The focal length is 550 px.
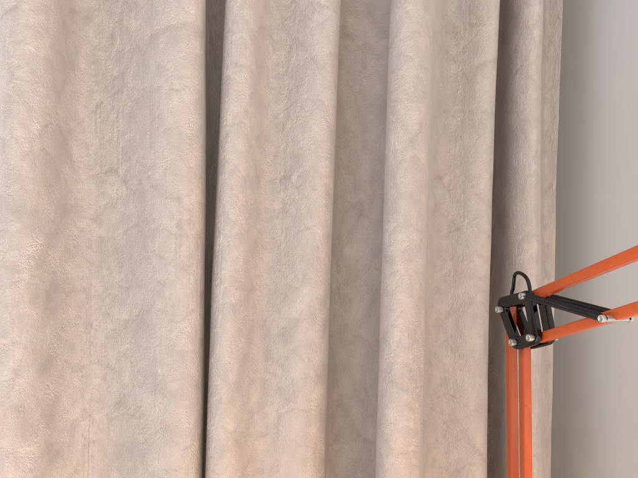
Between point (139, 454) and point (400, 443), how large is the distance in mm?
272

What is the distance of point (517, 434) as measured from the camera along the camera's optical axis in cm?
52

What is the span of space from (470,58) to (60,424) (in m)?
0.61

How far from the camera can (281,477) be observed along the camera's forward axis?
1.99 ft

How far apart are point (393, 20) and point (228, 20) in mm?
179

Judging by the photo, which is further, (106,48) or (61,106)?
(106,48)

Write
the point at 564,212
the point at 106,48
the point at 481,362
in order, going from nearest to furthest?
the point at 106,48 < the point at 481,362 < the point at 564,212

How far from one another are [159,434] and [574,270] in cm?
54

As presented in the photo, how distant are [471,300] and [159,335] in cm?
35

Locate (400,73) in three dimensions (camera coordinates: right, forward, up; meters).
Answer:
(0.09, 0.59, 0.18)

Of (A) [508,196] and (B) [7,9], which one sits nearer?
(B) [7,9]

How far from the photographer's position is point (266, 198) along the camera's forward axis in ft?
2.04

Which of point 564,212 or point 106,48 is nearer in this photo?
point 106,48

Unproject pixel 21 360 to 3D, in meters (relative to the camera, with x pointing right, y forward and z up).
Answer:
(-0.28, 0.51, -0.12)

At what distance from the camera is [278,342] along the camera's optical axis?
0.62 m

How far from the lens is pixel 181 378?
567 mm

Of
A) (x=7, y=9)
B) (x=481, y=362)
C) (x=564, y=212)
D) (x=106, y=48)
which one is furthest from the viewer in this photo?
(x=564, y=212)

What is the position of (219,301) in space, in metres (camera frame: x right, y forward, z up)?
(-0.10, 0.58, -0.07)

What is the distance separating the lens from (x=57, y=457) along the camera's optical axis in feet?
1.82

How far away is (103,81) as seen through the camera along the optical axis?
23.1 inches

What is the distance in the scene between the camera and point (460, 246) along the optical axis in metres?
0.66

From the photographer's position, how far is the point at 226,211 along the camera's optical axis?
0.58 meters

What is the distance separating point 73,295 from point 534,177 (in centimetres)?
53
